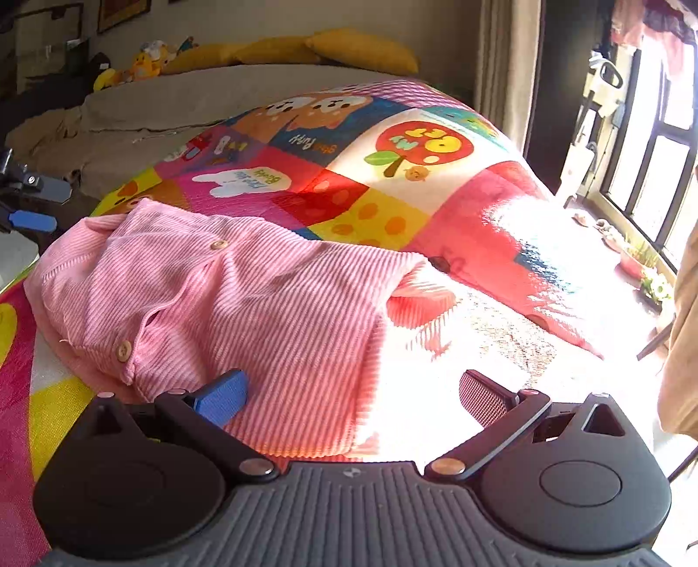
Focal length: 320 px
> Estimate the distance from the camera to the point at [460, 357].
About 21.9 centimeters
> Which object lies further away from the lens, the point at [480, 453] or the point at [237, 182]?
The point at [237, 182]
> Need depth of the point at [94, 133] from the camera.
About 122.2 centimeters
